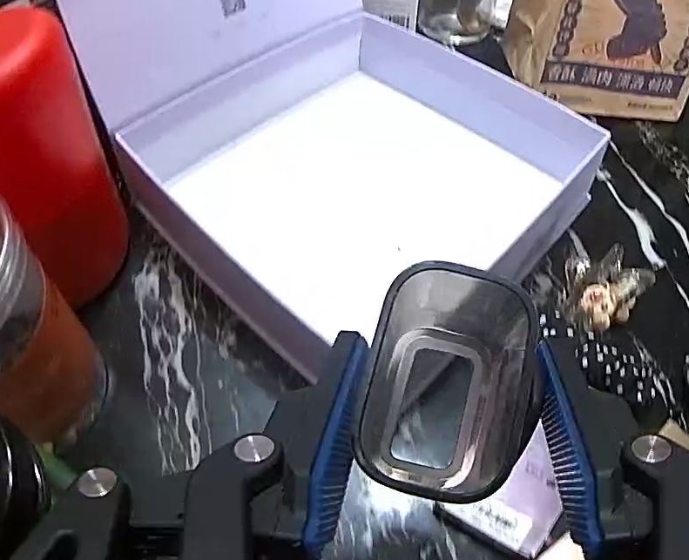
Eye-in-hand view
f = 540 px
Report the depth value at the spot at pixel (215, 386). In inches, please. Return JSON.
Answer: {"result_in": 10.6}
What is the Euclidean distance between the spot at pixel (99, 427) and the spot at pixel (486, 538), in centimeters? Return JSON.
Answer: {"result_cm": 19.5}
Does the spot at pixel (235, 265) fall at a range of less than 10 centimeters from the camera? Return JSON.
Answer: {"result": false}
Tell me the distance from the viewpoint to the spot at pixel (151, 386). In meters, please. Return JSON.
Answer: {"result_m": 0.268}
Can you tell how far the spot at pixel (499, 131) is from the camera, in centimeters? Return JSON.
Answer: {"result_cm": 36.0}
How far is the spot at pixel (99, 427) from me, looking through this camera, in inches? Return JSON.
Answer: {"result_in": 10.0}
